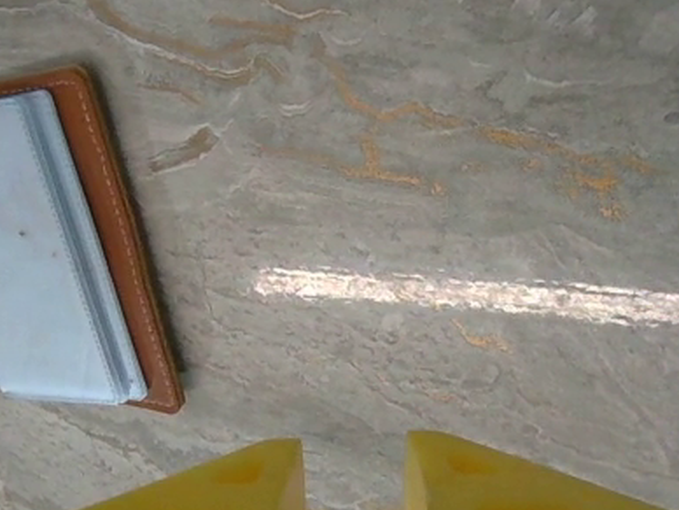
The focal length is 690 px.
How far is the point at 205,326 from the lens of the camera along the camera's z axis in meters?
0.201

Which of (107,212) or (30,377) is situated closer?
(107,212)

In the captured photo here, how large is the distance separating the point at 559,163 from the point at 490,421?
70 millimetres

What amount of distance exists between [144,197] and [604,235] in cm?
12.0

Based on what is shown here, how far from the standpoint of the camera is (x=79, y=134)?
7.14 inches

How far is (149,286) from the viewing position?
7.68 inches

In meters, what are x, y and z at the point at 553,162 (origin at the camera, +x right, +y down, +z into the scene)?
(0.045, -0.020, 0.143)

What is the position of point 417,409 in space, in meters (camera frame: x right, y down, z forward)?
(0.021, 0.040, 0.184)

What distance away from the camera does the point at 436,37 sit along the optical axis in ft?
0.464

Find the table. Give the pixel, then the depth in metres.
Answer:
(573, 102), 0.136 metres

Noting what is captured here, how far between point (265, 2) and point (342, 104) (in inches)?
1.14

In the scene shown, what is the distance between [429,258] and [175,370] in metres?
0.088

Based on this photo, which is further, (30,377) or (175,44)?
(30,377)

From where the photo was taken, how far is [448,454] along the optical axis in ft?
0.275

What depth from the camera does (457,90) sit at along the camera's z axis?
14.4 centimetres

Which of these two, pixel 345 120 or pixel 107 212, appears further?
pixel 107 212

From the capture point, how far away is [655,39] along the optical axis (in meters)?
0.126

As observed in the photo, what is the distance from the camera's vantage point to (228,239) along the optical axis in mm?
185
